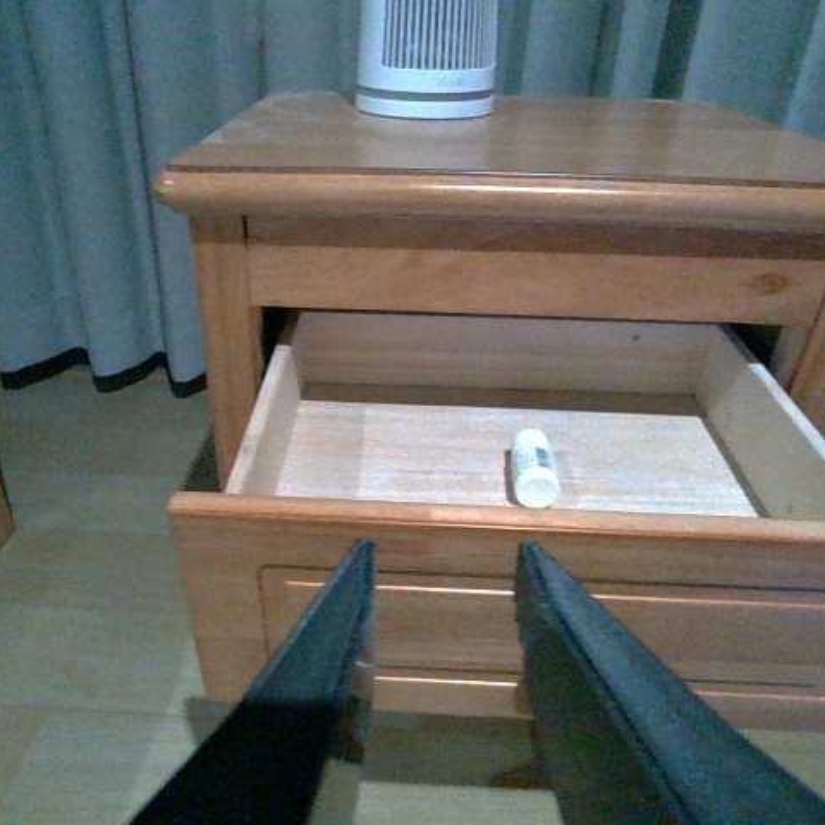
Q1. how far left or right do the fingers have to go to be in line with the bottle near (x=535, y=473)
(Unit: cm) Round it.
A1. right 9

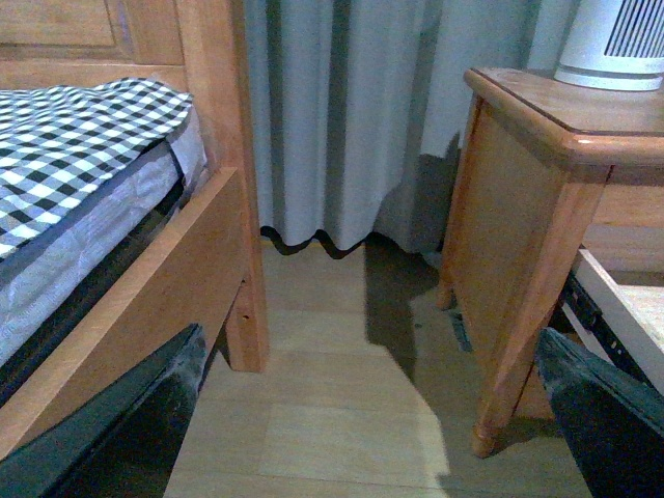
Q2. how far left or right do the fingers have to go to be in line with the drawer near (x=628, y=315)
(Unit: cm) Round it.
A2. right 23

